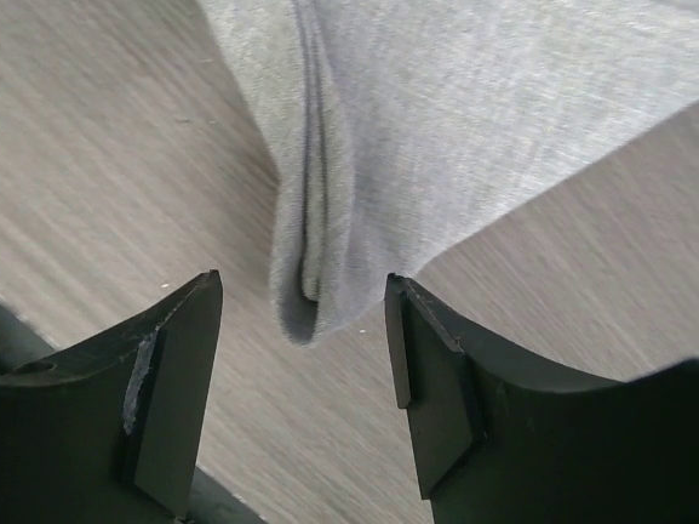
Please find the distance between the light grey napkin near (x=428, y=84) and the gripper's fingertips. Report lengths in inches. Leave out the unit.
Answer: 4.3
